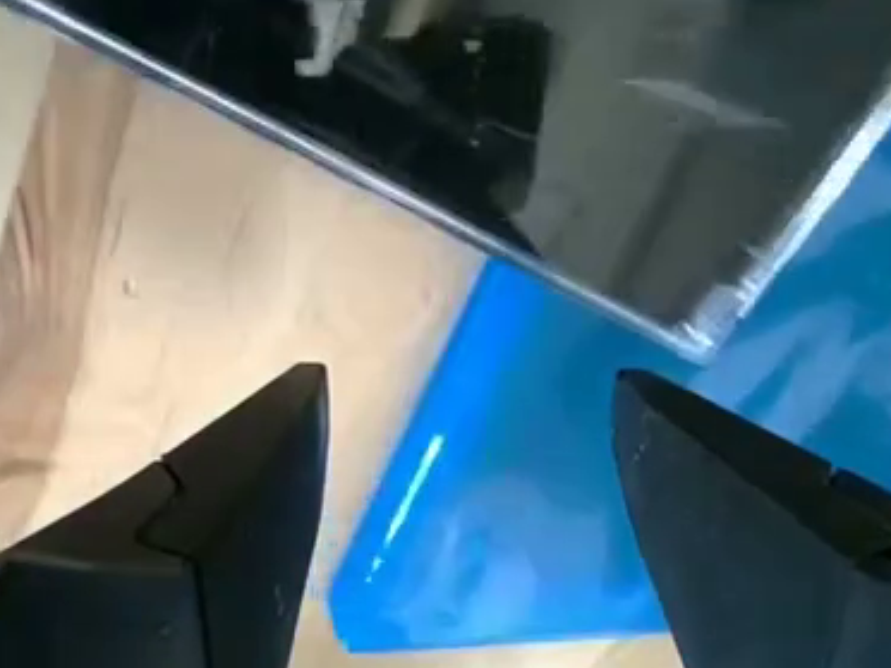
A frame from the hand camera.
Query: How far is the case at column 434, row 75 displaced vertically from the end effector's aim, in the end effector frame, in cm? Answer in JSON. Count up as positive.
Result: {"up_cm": 4.3}
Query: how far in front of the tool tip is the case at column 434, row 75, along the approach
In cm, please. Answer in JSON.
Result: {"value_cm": 2.4}
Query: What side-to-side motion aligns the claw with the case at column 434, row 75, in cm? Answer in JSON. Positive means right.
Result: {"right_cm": -0.7}
